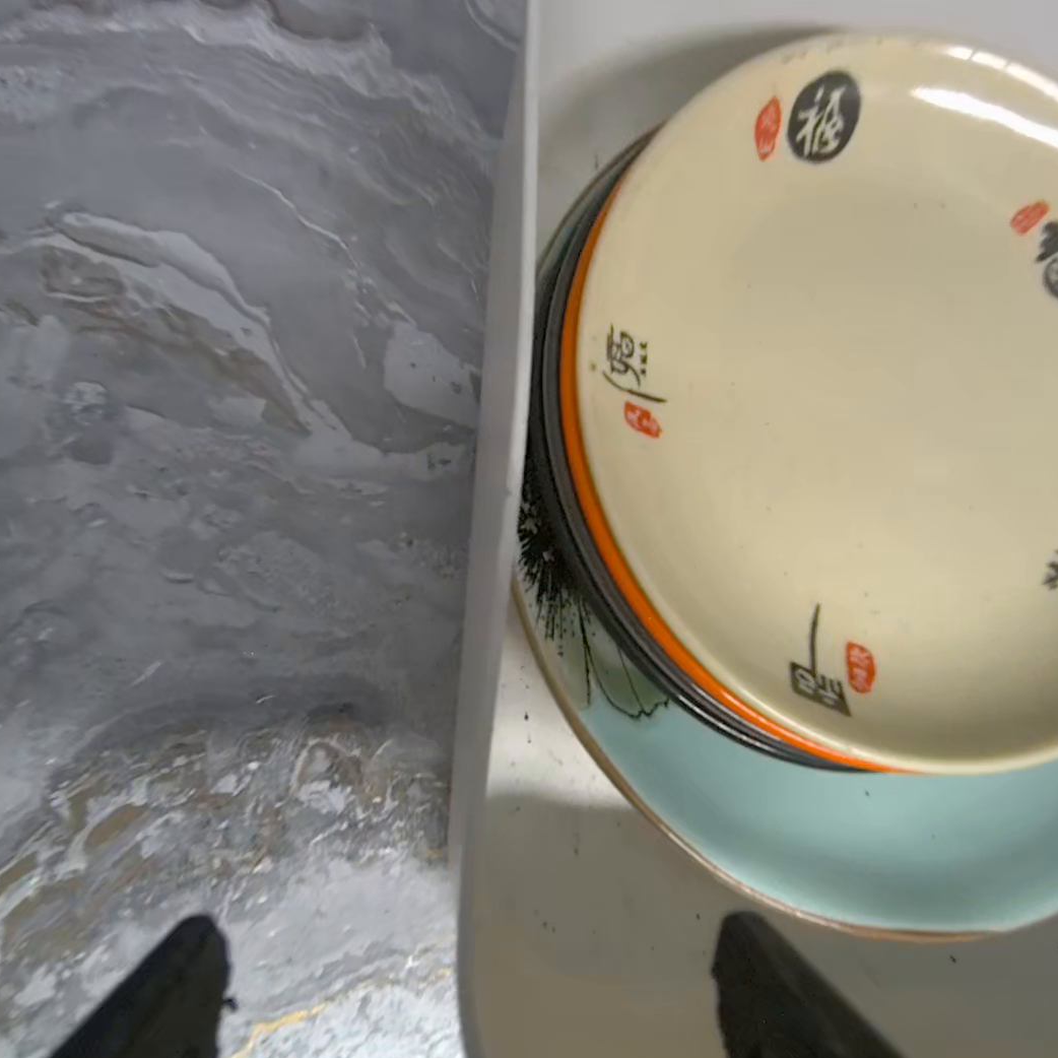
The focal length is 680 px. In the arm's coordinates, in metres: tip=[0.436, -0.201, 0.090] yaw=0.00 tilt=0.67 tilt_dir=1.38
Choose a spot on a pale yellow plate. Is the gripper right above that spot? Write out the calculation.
Pale yellow plate: pixel (909, 402)
Where the gripper would land: (423, 854)
Offset right in the image ~ 0.109 m
Offset up in the image ~ 0.098 m
Image right, in the arm's axes = (cos(yaw), sin(yaw)) = (cos(0.00), sin(0.00)) = (1.000, 0.000)
Image up, in the arm's axes = (-sin(yaw), cos(yaw)) = (0.000, 1.000)
Move = offset right * image right + offset up * image up = 0.109 * (1.000, 0.000) + 0.098 * (0.000, 1.000) = (0.109, 0.098) m
Target = tip + move = (0.436, -0.201) + (0.109, 0.098) = (0.545, -0.103) m
Length of the move = sqrt(0.109**2 + 0.098**2) = 0.147 m
Lined up (within 0.02 m)? 0.147 >= 0.02, so no
